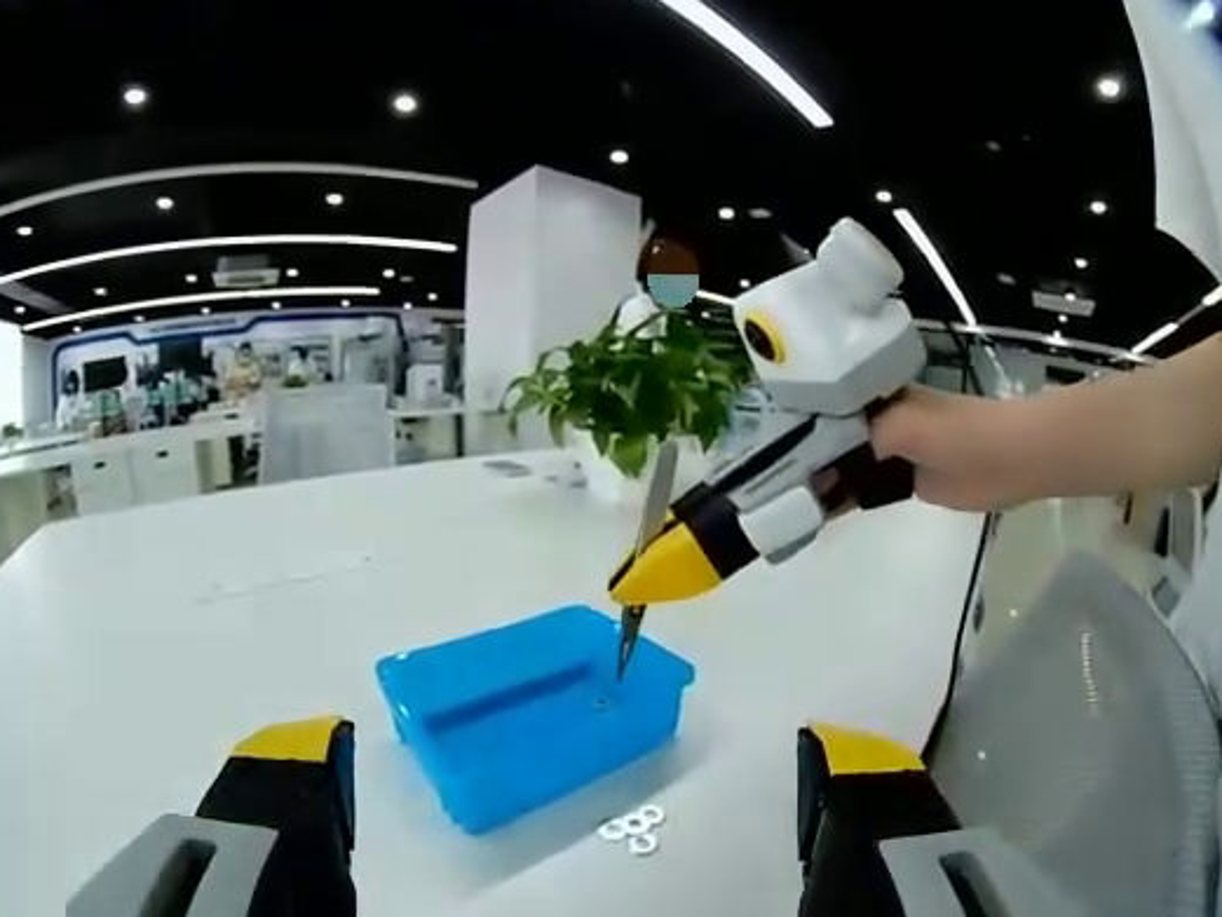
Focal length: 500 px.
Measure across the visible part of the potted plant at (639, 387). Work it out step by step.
Physical size ~ 32.1 cm
Edge pixels: (580, 460), (695, 321)
Size in pixels = sqrt((695 - 580)**2 + (460 - 321)**2) = 180 px
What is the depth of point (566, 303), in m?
3.138
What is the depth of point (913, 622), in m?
0.425
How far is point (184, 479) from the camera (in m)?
1.833
